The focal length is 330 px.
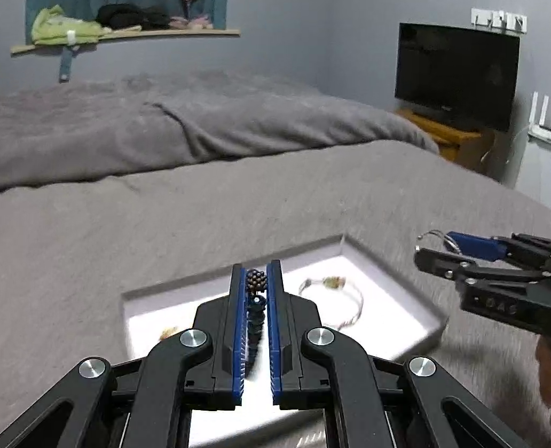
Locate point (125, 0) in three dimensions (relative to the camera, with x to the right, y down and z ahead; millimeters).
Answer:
(-1193, -1773, 1992)

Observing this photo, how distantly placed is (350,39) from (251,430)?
8.367ft

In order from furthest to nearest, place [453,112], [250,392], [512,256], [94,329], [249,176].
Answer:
[453,112], [249,176], [94,329], [250,392], [512,256]

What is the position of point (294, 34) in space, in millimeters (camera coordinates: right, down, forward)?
(167, -1482, 2292)

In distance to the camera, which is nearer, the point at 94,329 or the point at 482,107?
the point at 94,329

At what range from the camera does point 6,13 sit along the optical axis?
1195 mm

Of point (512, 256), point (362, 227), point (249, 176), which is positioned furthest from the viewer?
point (249, 176)

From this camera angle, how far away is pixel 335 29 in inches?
89.78

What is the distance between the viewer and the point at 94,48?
1.668 m

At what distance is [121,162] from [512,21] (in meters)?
1.760

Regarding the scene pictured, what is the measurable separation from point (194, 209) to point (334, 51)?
234.3 centimetres

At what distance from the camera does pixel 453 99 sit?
1.357 meters

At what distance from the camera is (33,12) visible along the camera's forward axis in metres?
1.343

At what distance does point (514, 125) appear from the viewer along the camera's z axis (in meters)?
1.201

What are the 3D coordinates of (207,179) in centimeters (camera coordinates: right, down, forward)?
(-14.0, -9.1, 66.2)

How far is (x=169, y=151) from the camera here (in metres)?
0.697

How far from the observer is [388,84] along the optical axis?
195.5cm

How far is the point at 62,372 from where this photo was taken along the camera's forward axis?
0.252 meters

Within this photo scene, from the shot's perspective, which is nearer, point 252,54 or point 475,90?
point 475,90

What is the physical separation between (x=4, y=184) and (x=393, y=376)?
0.795 metres

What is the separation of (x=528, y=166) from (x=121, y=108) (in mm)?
1506

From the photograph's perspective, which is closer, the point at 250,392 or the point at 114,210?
the point at 250,392

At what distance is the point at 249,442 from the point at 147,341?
0.500 feet
